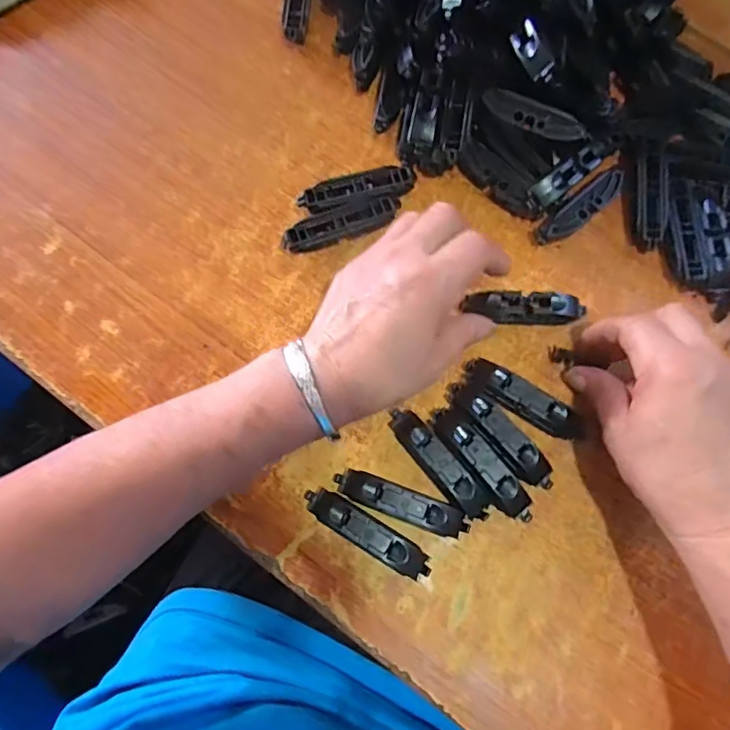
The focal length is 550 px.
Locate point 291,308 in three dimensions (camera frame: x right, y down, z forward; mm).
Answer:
(-49, -38, 371)

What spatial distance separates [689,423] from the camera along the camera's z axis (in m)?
0.270

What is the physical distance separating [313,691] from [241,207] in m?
0.331

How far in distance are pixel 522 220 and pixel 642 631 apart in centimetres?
27.1

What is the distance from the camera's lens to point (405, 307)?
0.280 m

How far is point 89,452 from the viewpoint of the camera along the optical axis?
27.1 centimetres

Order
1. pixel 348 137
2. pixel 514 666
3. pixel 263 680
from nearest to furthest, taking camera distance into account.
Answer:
pixel 514 666 → pixel 263 680 → pixel 348 137

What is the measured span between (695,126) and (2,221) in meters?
0.496

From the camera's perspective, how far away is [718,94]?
40.2cm

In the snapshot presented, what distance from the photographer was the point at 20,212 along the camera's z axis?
1.264ft

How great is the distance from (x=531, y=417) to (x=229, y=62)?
1.140ft

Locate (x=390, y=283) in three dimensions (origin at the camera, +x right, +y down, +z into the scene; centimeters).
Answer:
(1.3, -4.2, 28.7)

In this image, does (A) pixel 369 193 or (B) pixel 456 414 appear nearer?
(B) pixel 456 414

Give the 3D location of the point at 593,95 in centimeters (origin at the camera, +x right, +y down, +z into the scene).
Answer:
(15.0, -17.7, 36.2)

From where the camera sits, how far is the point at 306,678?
0.368m

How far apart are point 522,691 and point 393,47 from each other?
1.381 ft

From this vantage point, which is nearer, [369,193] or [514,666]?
[514,666]

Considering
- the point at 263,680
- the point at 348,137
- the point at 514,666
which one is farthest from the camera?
the point at 348,137

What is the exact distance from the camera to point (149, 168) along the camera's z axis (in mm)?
400

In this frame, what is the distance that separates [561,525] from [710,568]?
0.286ft

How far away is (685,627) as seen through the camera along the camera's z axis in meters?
0.317

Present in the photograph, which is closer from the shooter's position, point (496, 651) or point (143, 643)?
point (496, 651)

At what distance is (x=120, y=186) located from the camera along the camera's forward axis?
0.391m
